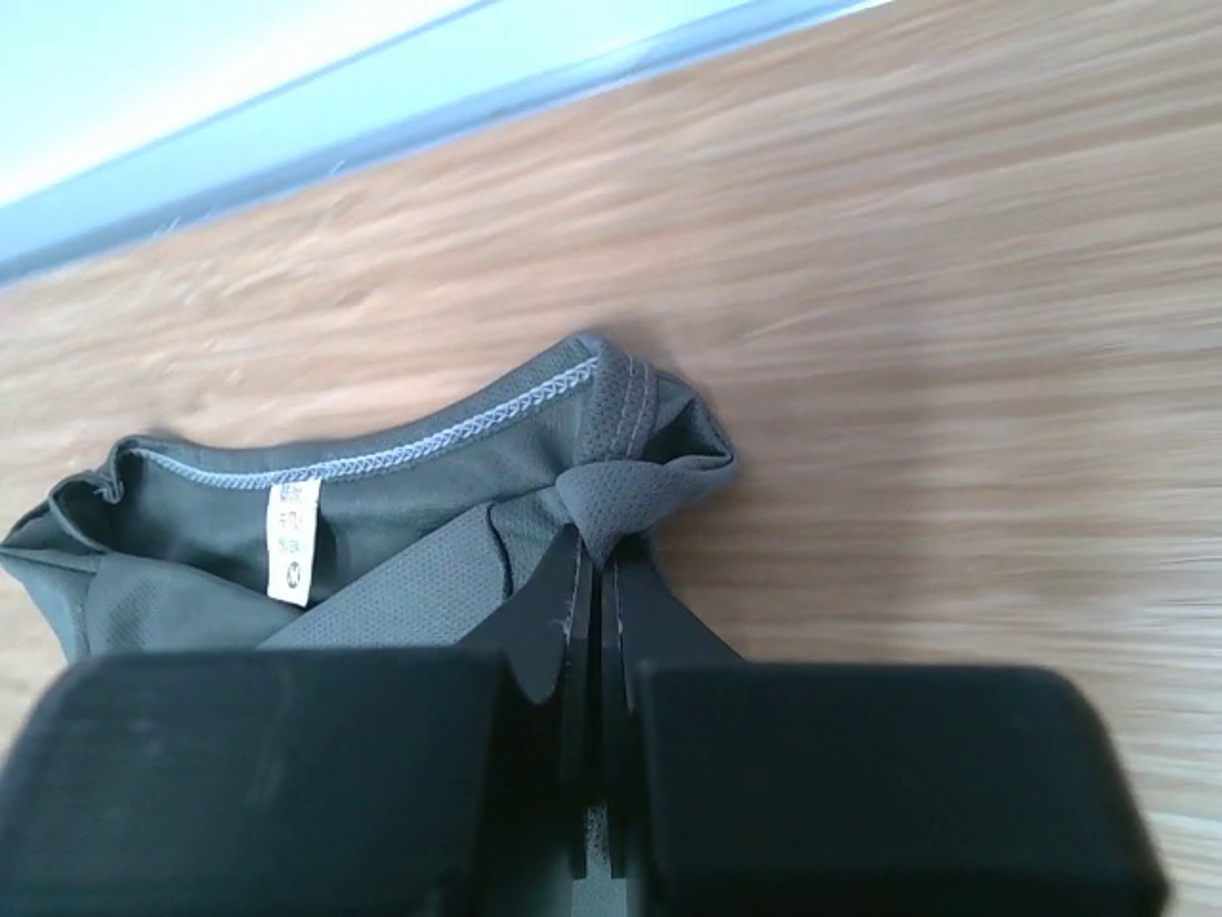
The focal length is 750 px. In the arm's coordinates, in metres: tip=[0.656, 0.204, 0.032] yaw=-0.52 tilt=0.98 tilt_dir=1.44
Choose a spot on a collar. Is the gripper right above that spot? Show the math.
Collar: pixel (459, 425)
Going straight down, the gripper lands at: (609, 546)
Gap right in the image ≈ -0.031 m
Gap up in the image ≈ 0.025 m
Image right, in the arm's axes = (cos(yaw), sin(yaw)) = (cos(-0.52), sin(-0.52)) = (0.868, -0.497)
Image up, in the arm's axes = (-sin(yaw), cos(yaw)) = (0.497, 0.868)
Move = gap right * image right + gap up * image up = -0.031 * (0.868, -0.497) + 0.025 * (0.497, 0.868) = (-0.014, 0.037) m
Goal = tip + move = (0.656, 0.204) + (-0.014, 0.037) = (0.642, 0.241) m
Distance to move = sqrt((-0.014)^2 + 0.037^2) = 0.040 m
Lined up (within 0.02 m)? 0.040 >= 0.02, so no
